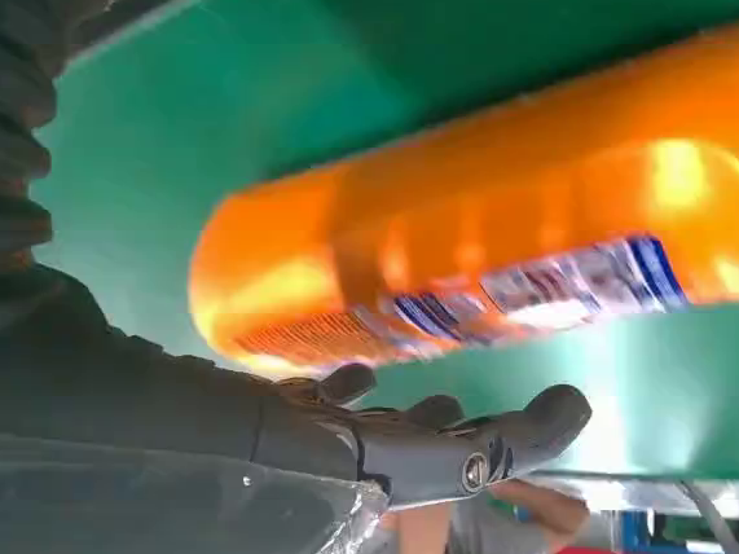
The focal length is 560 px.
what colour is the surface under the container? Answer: green
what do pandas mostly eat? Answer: pandas mostly eat bamboo.
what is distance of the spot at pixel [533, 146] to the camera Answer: 5.7 inches
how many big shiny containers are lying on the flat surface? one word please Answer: one
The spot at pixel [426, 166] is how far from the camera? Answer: 6.5 inches
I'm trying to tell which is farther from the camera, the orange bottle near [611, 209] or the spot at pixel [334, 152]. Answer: the spot at pixel [334, 152]
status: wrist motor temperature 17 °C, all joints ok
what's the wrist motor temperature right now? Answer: 17 °c
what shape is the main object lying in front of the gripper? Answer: it's a long cylinder with rounded edges.
